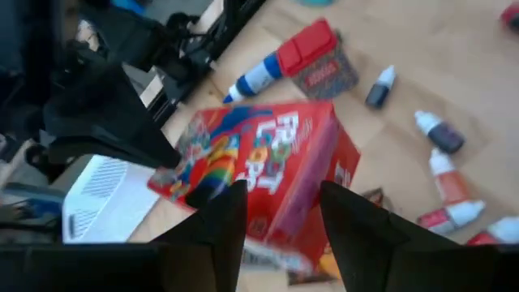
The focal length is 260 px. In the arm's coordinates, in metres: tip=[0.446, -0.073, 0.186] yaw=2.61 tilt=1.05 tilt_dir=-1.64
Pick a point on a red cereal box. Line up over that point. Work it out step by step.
Red cereal box: at (280, 146)
Where the gripper would land: (285, 194)
Error right in the image ≈ -0.002 m
Error up in the image ≈ 0.025 m
Image right, in the arm's axes = (cos(yaw), sin(yaw)) = (cos(2.61), sin(2.61)) = (-0.862, 0.507)
Image up, in the arm's axes = (-sin(yaw), cos(yaw)) = (-0.507, -0.862)
Move = error right × image right + error up × image up = -0.002 × (-0.862, 0.507) + 0.025 × (-0.507, -0.862) = (-0.011, -0.023) m
New position = tip + move = (0.446, -0.073) + (-0.011, -0.023) = (0.435, -0.096) m
Length of the move = √((-0.011)² + (-0.023)²) = 0.025 m
Already lined up (within 0.02 m)? 0.025 ≥ 0.02, so no
